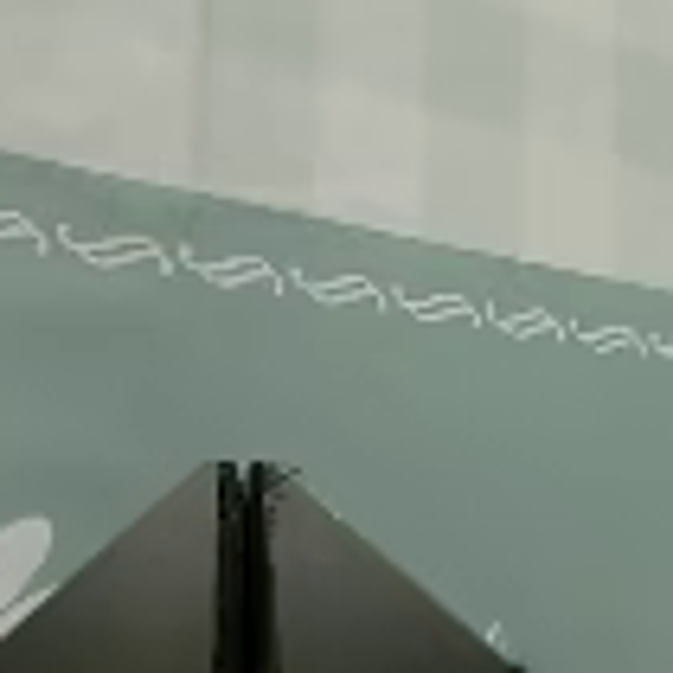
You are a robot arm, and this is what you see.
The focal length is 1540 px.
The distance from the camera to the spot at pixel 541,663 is 44.5 centimetres.
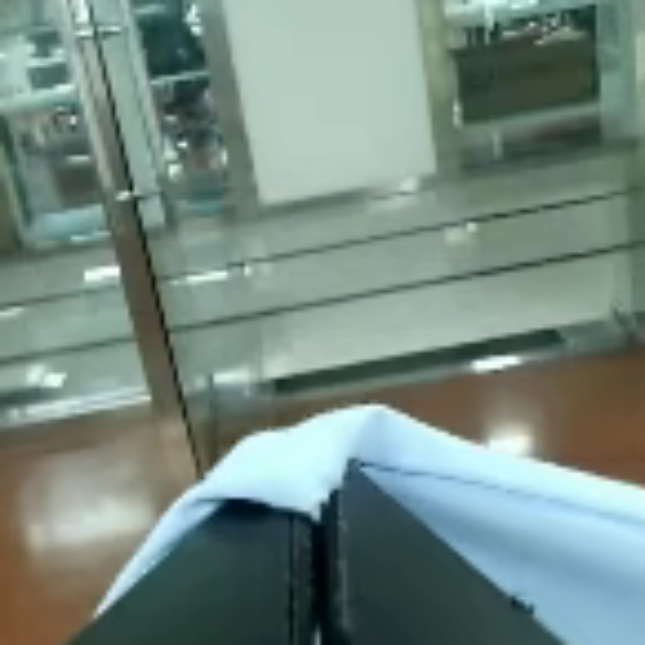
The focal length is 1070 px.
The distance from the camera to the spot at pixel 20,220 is 155.4 centimetres.
